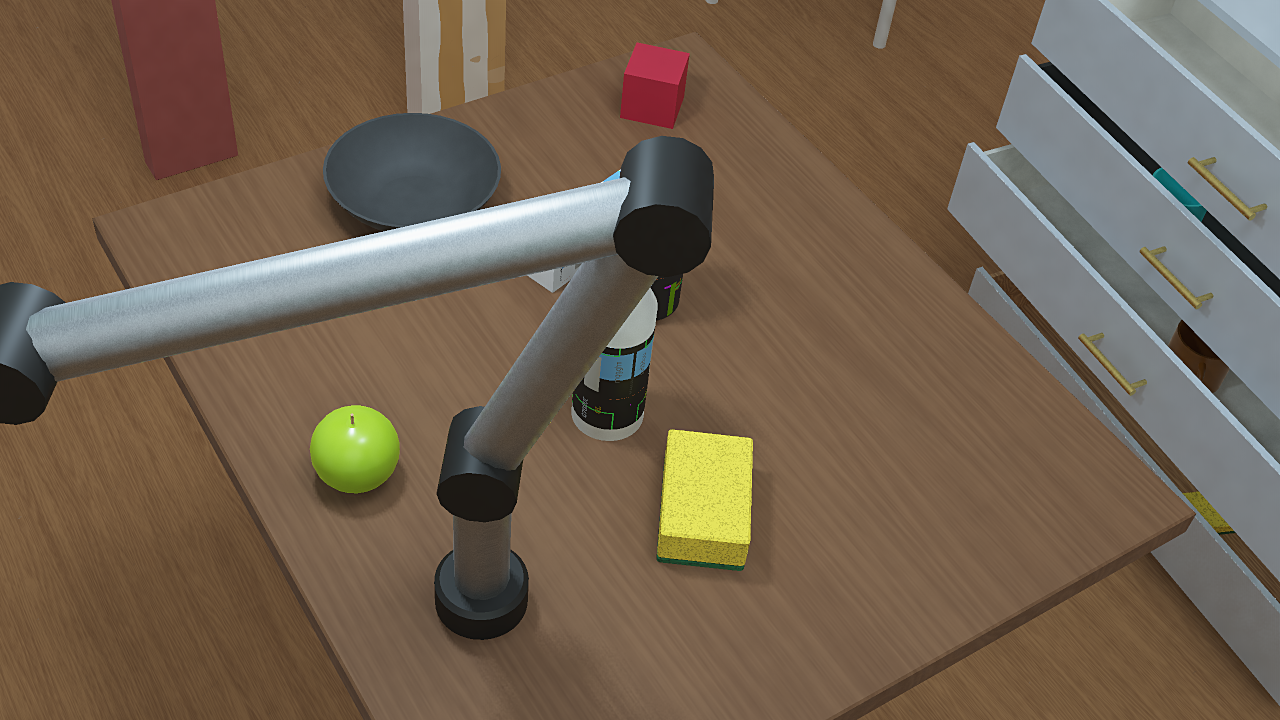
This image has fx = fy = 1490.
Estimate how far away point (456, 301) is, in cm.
135.5
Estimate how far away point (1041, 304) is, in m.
2.217
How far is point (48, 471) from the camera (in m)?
2.271
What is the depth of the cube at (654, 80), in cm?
154.8
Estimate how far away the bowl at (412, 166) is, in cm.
142.9
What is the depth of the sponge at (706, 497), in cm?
126.4
